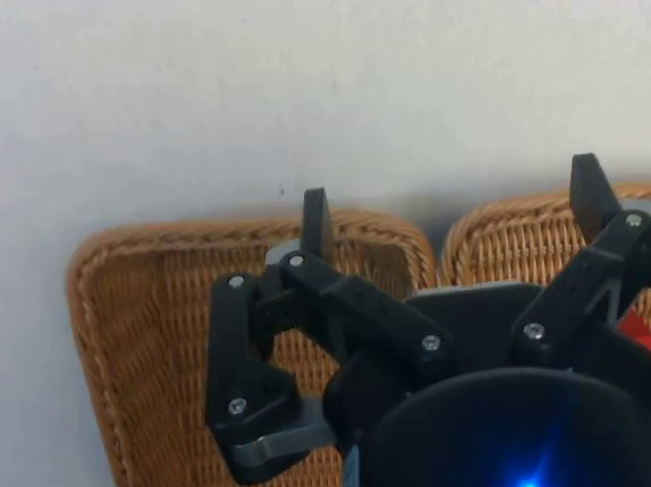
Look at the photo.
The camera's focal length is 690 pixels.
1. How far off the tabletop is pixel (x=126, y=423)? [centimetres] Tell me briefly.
Its height is 5.5cm.
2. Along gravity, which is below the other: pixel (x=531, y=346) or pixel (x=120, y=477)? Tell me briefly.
Pixel (x=120, y=477) is lower.
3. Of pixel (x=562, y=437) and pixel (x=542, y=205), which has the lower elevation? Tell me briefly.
Pixel (x=542, y=205) is lower.
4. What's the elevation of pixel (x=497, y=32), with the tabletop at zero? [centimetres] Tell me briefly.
Its height is 0.0cm.
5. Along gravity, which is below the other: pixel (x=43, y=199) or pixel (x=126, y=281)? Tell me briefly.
It's pixel (x=43, y=199).
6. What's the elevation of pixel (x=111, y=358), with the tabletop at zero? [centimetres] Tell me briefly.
It's 5.5cm up.
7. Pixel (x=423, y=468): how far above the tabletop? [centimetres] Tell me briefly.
Its height is 31.4cm.
